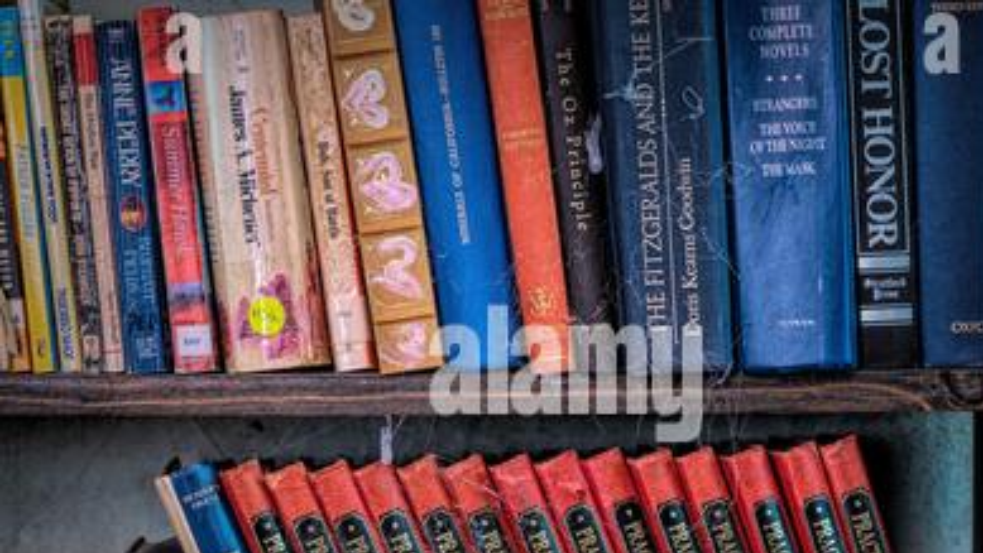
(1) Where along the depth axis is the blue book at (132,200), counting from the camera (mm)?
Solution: Around 767 mm
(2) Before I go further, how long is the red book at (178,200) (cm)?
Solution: Around 18 cm
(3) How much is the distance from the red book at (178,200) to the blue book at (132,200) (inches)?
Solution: Around 1 in
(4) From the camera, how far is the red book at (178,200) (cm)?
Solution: Around 76 cm
